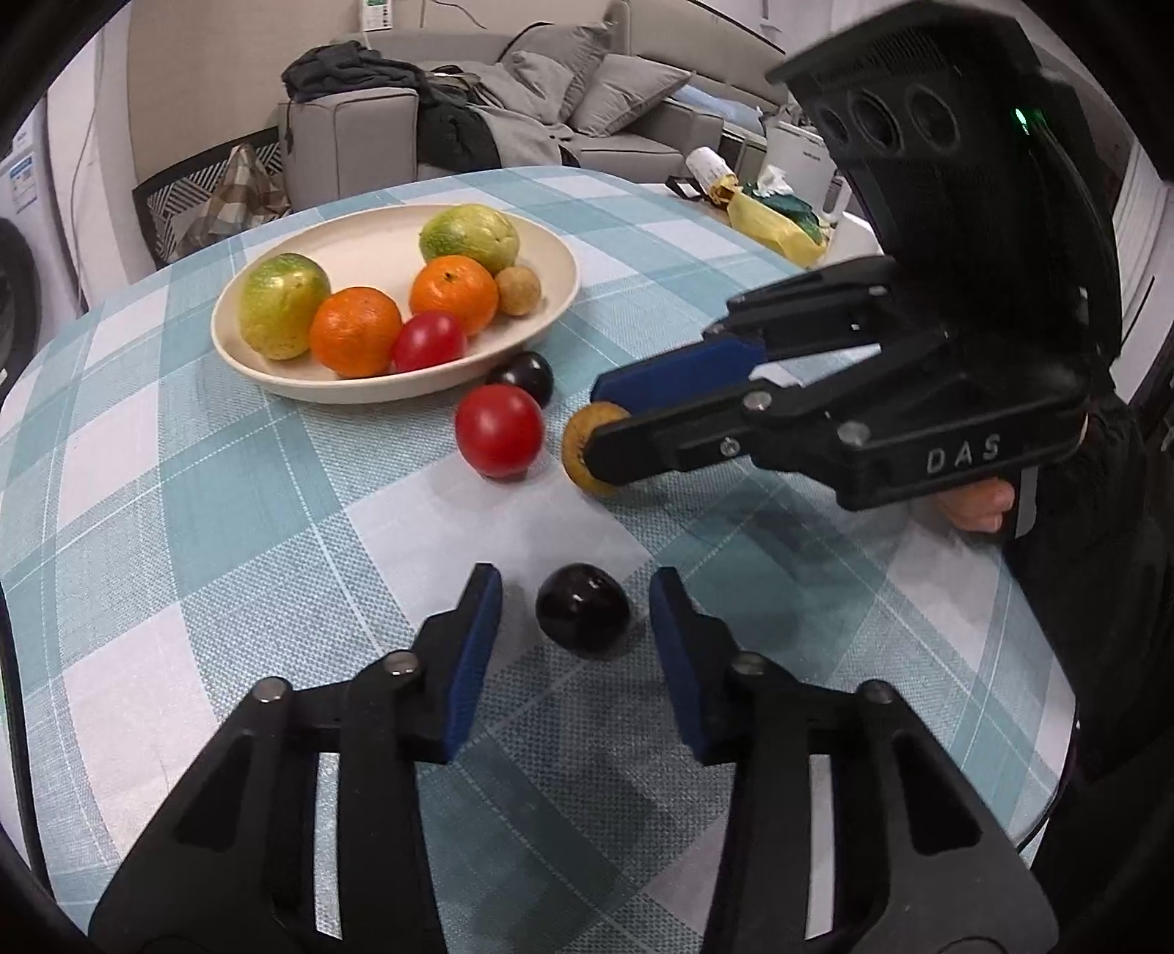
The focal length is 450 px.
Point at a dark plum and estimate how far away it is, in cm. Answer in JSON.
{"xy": [523, 373], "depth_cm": 16.7}
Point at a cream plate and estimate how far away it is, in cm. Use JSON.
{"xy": [558, 257], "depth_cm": 23.6}
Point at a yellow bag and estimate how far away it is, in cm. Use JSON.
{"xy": [771, 213], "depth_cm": 55.7}
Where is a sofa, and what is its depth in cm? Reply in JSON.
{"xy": [412, 140], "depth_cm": 71.3}
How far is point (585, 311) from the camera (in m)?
0.242
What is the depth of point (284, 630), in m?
0.111
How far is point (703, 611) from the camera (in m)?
0.137
